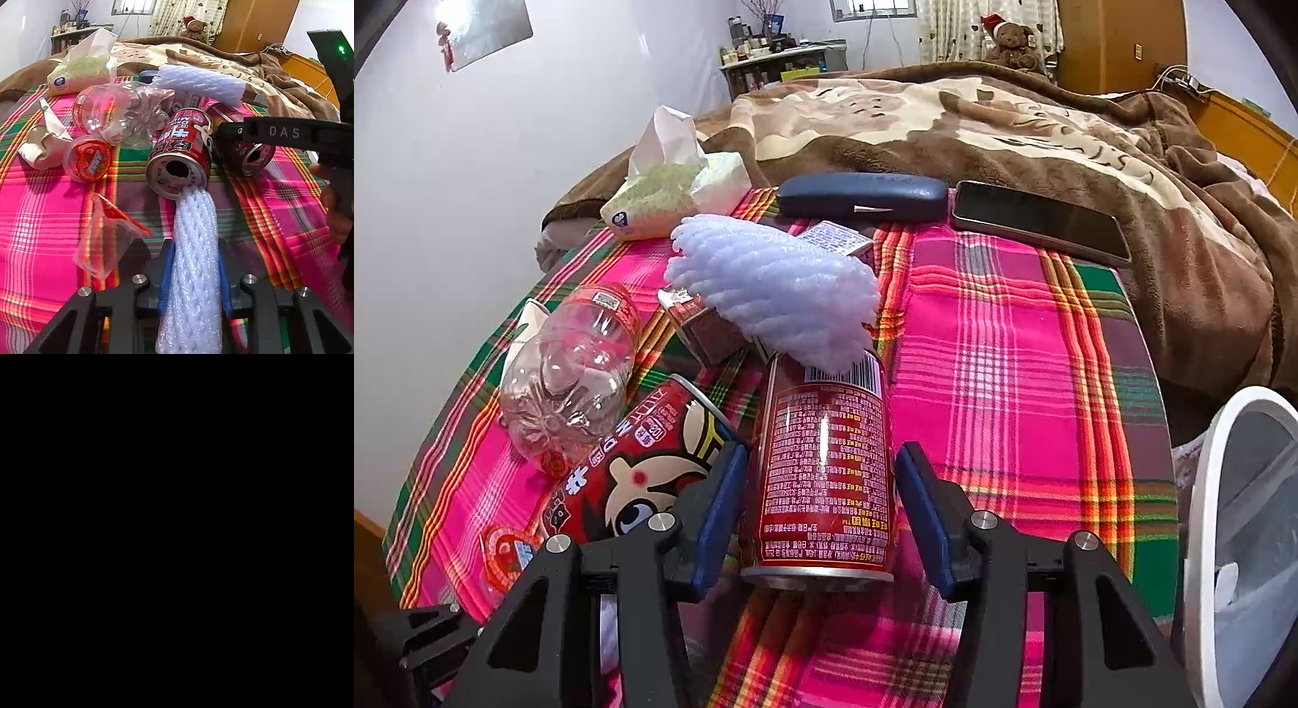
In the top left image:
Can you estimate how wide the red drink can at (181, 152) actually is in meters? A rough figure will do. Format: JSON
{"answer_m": 0.05}
